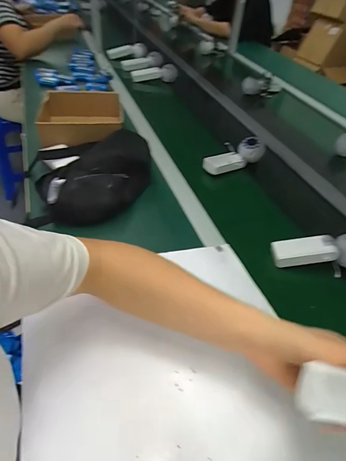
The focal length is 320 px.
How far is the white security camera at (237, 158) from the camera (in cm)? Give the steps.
Edges: (205, 172), (264, 143)
Physical span ≈ 16.0 cm
Span in the image = sqrt((264 - 205)^2 + (172 - 143)^2) = 66 px
Distance from the camera = focal length * physical span / span in the image = 320 * 16.0 / 66 = 77.6 cm
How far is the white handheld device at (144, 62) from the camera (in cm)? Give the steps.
Edges: (120, 65), (162, 57)
Physical span ≈ 18.3 cm
Span in the image = sqrt((162 - 120)^2 + (65 - 57)^2) = 43 px
Distance from the camera = focal length * physical span / span in the image = 320 * 18.3 / 43 = 136.2 cm
